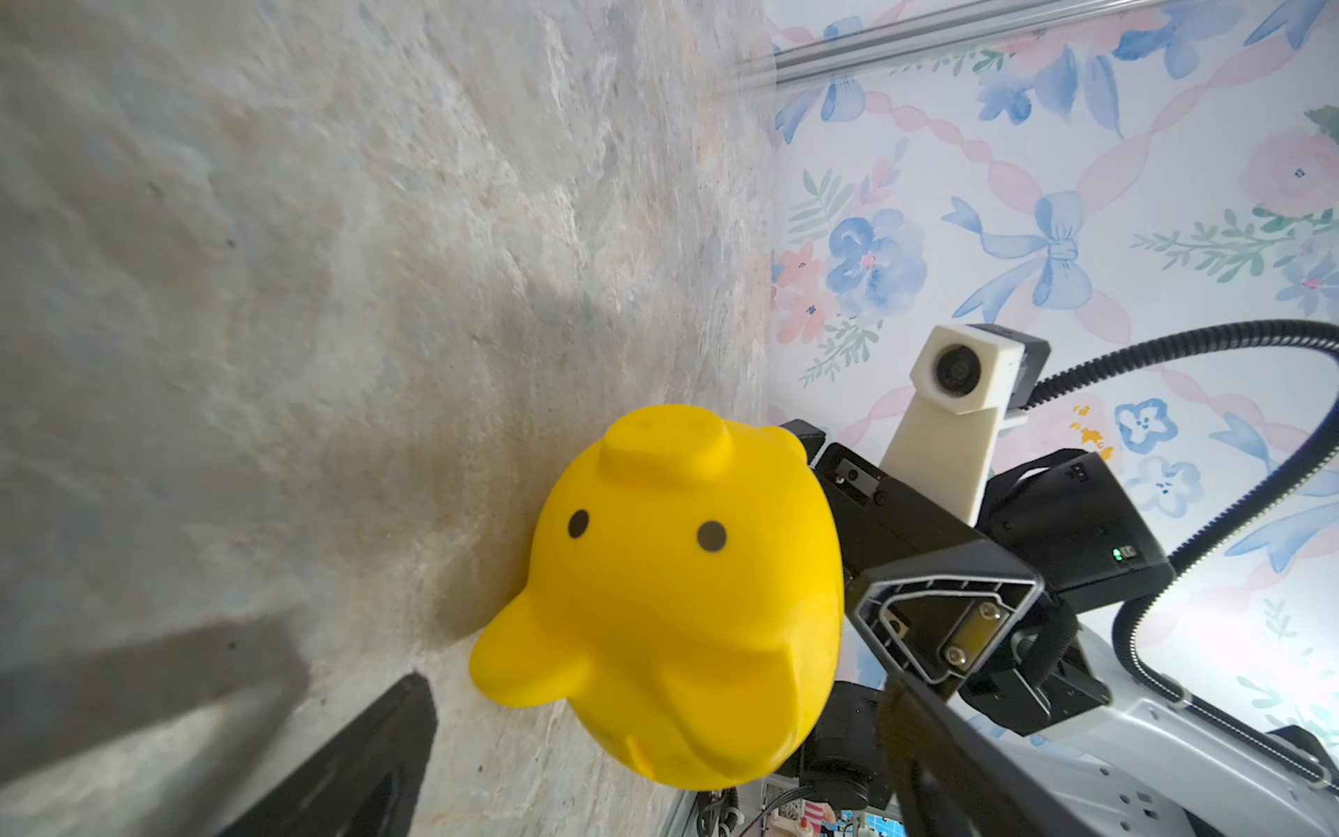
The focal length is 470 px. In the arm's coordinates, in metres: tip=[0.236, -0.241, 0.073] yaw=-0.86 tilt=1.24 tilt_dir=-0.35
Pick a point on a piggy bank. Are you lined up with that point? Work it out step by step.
Piggy bank: at (671, 620)
Spot straight below the gripper: (517, 661)
Offset right in the image ≈ 0.010 m
Offset up in the image ≈ 0.010 m
Image right, in the arm's axes = (cos(yaw), sin(yaw)) = (cos(-0.86), sin(-0.86)) = (0.652, -0.758)
Image up, in the arm's axes = (-sin(yaw), cos(yaw)) = (0.758, 0.652)
Move = offset right × image right + offset up × image up = 0.010 × (0.652, -0.758) + 0.010 × (0.758, 0.652) = (0.014, -0.001) m
New position = tip + move = (0.236, -0.241) + (0.014, -0.001) = (0.250, -0.242) m
Distance to move = √(0.014² + (-0.001)²) = 0.014 m
Lined up (within 0.02 m)? 0.014 < 0.02, so yes
